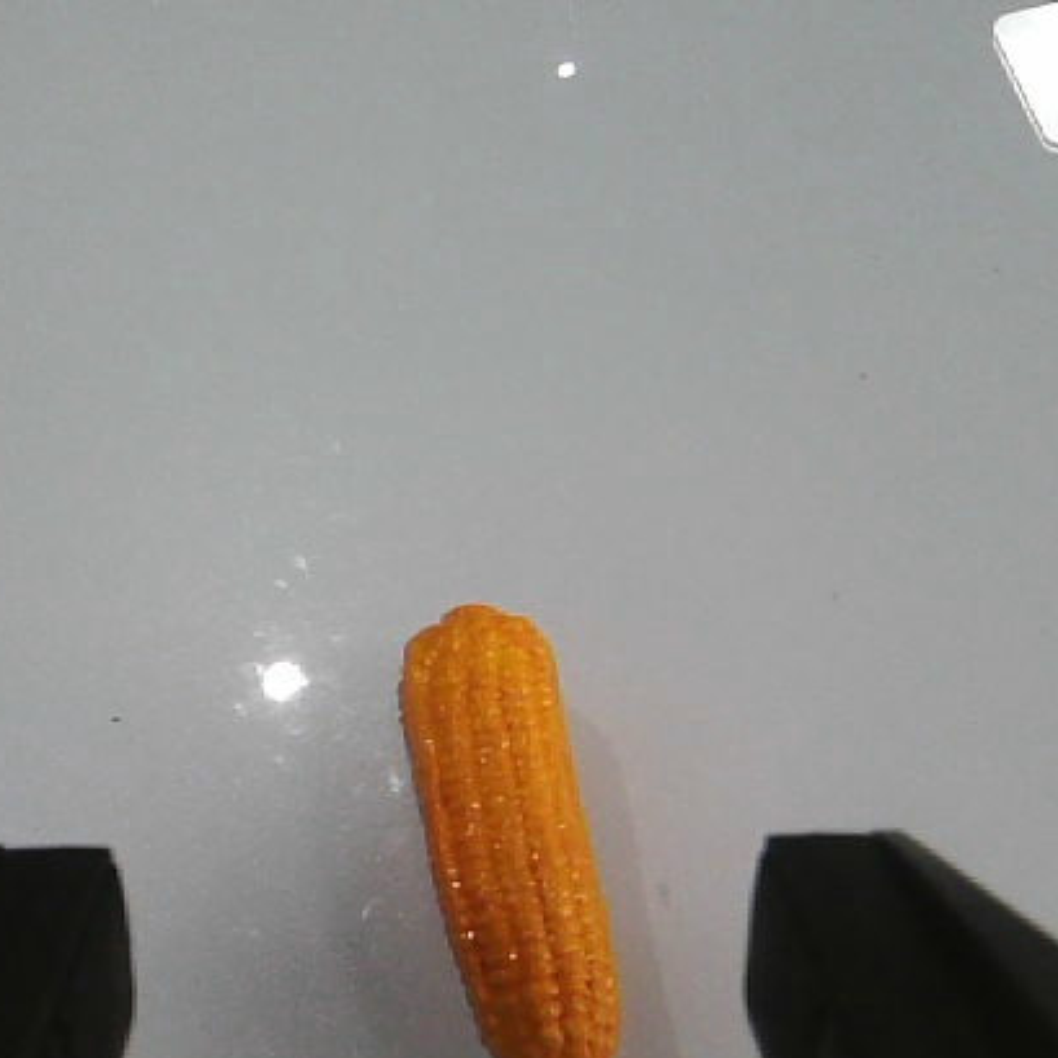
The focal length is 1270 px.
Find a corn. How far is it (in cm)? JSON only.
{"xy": [497, 782], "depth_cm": 32.8}
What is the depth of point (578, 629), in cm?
39.8
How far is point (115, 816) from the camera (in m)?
0.398
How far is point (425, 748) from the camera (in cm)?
34.1
